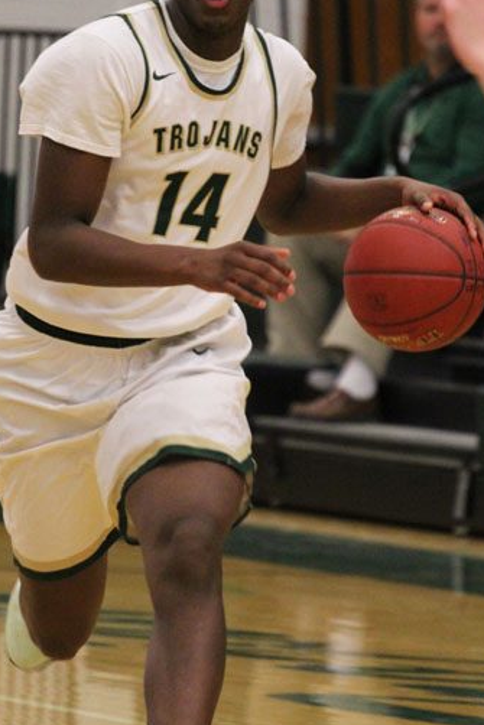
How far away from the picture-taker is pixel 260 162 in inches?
351

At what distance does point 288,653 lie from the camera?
12.7 metres

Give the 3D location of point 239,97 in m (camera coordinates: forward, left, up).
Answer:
(8.78, 0.00, 0.42)

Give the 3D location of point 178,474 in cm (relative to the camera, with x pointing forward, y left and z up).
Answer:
(816, 9, -17)

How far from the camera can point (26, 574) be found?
932cm

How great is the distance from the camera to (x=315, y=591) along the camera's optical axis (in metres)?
14.9

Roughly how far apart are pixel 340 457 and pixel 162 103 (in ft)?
33.6

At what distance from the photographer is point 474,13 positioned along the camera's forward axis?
6.12m

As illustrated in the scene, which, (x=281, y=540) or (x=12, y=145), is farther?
(x=12, y=145)

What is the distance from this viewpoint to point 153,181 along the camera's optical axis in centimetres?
865

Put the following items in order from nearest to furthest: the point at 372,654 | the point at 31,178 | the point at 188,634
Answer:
1. the point at 188,634
2. the point at 372,654
3. the point at 31,178

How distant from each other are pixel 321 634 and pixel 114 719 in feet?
9.14

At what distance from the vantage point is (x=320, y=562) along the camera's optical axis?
16.4 metres

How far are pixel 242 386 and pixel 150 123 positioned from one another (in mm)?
435

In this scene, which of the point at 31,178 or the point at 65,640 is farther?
the point at 31,178

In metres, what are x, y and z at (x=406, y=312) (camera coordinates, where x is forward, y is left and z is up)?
(9.47, -0.28, 0.09)

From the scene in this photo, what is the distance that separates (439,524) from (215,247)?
9836mm

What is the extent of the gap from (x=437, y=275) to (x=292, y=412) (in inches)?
400

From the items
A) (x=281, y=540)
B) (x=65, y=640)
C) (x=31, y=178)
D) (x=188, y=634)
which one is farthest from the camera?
(x=31, y=178)

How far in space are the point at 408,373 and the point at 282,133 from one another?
10.9m

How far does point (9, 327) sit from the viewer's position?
8.95 metres

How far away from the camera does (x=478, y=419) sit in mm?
17757

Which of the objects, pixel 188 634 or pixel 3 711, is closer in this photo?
pixel 188 634
